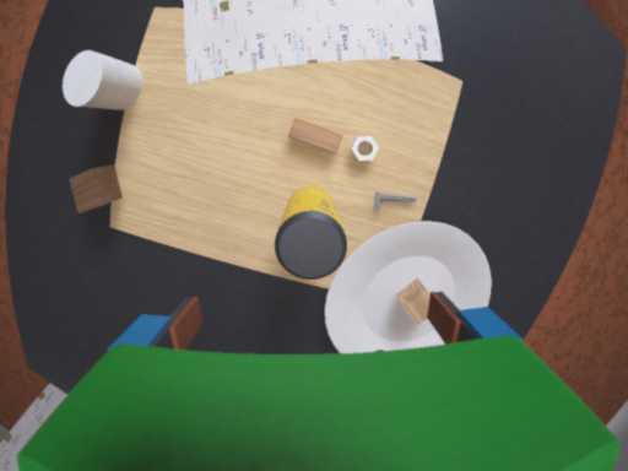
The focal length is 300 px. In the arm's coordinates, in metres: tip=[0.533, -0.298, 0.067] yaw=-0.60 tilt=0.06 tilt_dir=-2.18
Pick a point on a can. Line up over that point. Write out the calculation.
Can: at (310, 236)
Spot straight below the gripper: (313, 248)
Error right in the image ≈ -0.002 m
Error up in the image ≈ 0.010 m
Image right, in the arm's axes = (cos(yaw), sin(yaw)) = (cos(-0.60), sin(-0.60)) = (0.825, -0.565)
Image up, in the arm's axes = (-sin(yaw), cos(yaw)) = (0.565, 0.825)
Move = error right × image right + error up × image up = -0.002 × (0.825, -0.565) + 0.010 × (0.565, 0.825) = (0.004, 0.009) m
Target = tip + move = (0.533, -0.298) + (0.004, 0.009) = (0.537, -0.289) m
Length of the move = √(0.004² + 0.009²) = 0.010 m
Lined up before moving (within 0.02 m)? 0.010 < 0.02, so yes
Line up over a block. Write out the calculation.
Block: at (315, 135)
Spot straight below the gripper: (313, 248)
Error right in the image ≈ 0.005 m
Error up in the image ≈ 0.082 m
Image right, in the arm's axes = (cos(yaw), sin(yaw)) = (cos(-0.60), sin(-0.60)) = (0.825, -0.565)
Image up, in the arm's axes = (-sin(yaw), cos(yaw)) = (0.565, 0.825)
Move = error right × image right + error up × image up = 0.005 × (0.825, -0.565) + 0.082 × (0.565, 0.825) = (0.050, 0.065) m
Target = tip + move = (0.533, -0.298) + (0.050, 0.065) = (0.583, -0.233) m
Length of the move = √(0.050² + 0.065²) = 0.082 m
Lined up before moving (within 0.02 m)? 0.082 ≥ 0.02, so no
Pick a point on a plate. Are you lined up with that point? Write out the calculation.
Plate: at (393, 269)
Spot straight below the gripper: (313, 248)
Error right in the image ≈ 0.098 m
Error up in the image ≈ -0.076 m
Image right, in the arm's axes = (cos(yaw), sin(yaw)) = (cos(-0.60), sin(-0.60)) = (0.825, -0.565)
Image up, in the arm's axes = (-sin(yaw), cos(yaw)) = (0.565, 0.825)
Move = error right × image right + error up × image up = 0.098 × (0.825, -0.565) + (-0.076) × (0.565, 0.825) = (0.038, -0.118) m
Target = tip + move = (0.533, -0.298) + (0.038, -0.118) = (0.571, -0.416) m
Length of the move = √(0.038² + (-0.118)²) = 0.124 m
Lined up (within 0.02 m)? 0.124 ≥ 0.02, so no
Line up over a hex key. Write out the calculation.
Hex key: at (391, 198)
Spot straight below the gripper: (313, 248)
Error right in the image ≈ 0.090 m
Error up in the image ≈ 0.013 m
Image right, in the arm's axes = (cos(yaw), sin(yaw)) = (cos(-0.60), sin(-0.60)) = (0.825, -0.565)
Image up, in the arm's axes = (-sin(yaw), cos(yaw)) = (0.565, 0.825)
Move = error right × image right + error up × image up = 0.090 × (0.825, -0.565) + 0.013 × (0.565, 0.825) = (0.082, -0.040) m
Target = tip + move = (0.533, -0.298) + (0.082, -0.040) = (0.615, -0.338) m
Length of the move = √(0.082² + (-0.040)²) = 0.091 m
Lined up before moving (within 0.02 m)? 0.091 ≥ 0.02, so no
